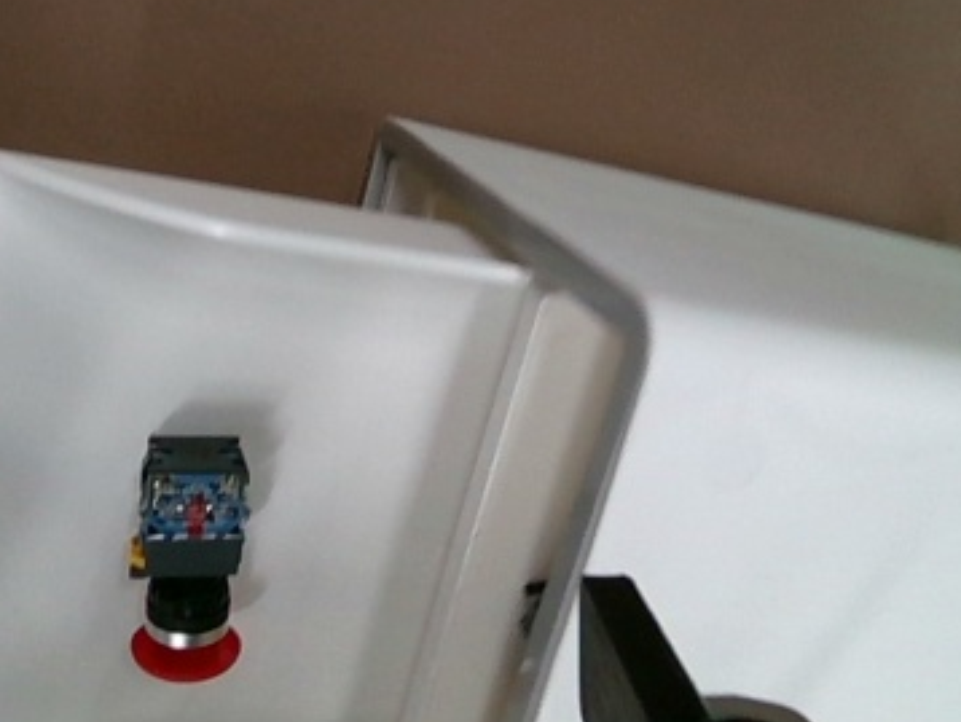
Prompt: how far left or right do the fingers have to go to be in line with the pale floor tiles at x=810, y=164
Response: I don't see the pale floor tiles anywhere in the frame.

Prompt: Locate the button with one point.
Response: x=189, y=543

